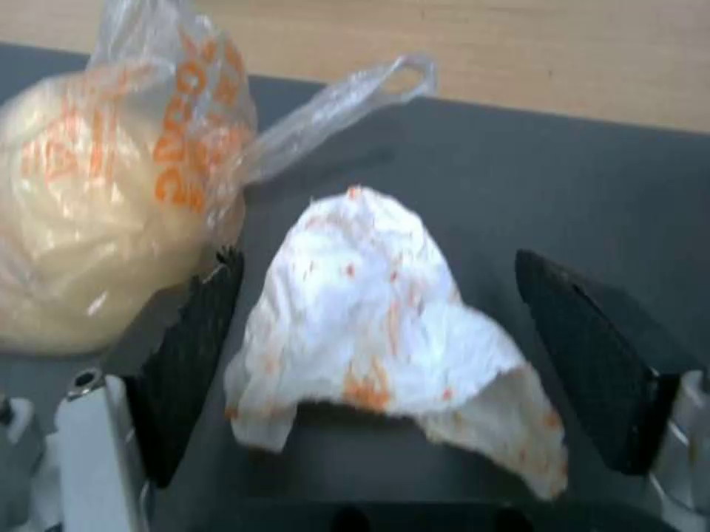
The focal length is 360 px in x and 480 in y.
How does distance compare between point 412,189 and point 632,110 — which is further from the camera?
point 632,110

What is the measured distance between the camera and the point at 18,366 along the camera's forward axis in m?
0.11

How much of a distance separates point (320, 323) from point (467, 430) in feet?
0.14

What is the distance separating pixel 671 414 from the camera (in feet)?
0.23

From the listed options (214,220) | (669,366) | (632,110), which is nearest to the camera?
(669,366)

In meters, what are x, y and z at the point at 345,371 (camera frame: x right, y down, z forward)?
(-0.002, 0.018, 0.084)

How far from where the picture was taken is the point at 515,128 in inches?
7.57

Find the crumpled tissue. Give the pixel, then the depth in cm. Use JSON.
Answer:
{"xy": [378, 332], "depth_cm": 8.7}

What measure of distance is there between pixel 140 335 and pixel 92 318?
4.0 centimetres

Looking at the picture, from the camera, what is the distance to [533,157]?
17.8 centimetres

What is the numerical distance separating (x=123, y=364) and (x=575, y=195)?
17.8 centimetres

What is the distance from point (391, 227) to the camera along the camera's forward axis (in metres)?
0.11

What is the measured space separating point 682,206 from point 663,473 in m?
0.14

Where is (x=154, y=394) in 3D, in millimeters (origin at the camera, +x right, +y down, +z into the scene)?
(-42, 20, 75)

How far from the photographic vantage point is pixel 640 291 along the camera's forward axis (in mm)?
135

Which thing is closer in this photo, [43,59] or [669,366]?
[669,366]

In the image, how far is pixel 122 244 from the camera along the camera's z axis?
10.3cm

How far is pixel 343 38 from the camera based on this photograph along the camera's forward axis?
26.4 centimetres
